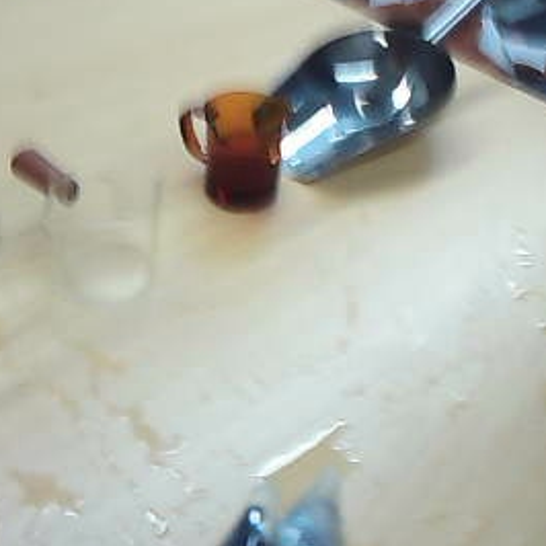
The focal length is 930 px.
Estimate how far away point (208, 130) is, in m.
0.596
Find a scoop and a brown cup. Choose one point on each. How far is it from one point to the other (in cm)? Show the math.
Scoop: pixel (372, 87), depth: about 72.4 cm
Brown cup: pixel (239, 124), depth: about 60.3 cm
Gap in the image plane: about 9.4 cm
Depth gap = 72.4 - 60.3 = 12.1 cm
Distance = sqrt(gap in the image plane^2 + depth gap^2) = sqrt(9.4^2 + 12.1^2) = 15.3 cm
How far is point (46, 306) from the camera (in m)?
0.507
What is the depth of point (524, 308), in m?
0.564
